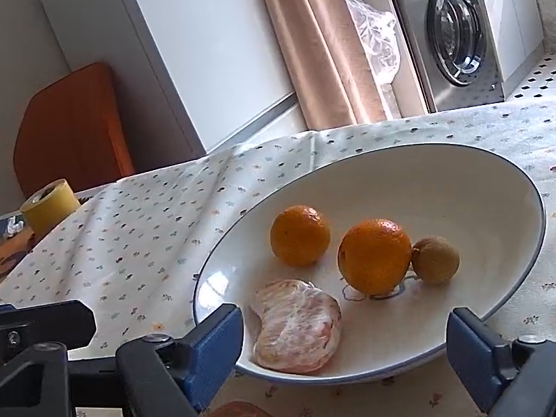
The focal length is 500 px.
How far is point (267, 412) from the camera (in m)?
0.242
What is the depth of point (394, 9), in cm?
159.3
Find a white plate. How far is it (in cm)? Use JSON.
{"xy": [463, 195], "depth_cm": 31.5}
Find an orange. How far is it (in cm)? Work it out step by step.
Pixel: (374, 249)
Edges: (357, 290), (392, 220)
Apparent span = sqrt((392 - 357)^2 + (290 - 220)^2) = 78 px
Physical span: about 4.2 cm
Depth = focal length * physical span / apparent span = 500 * 4.2 / 78 = 26.9 cm
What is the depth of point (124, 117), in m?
1.244
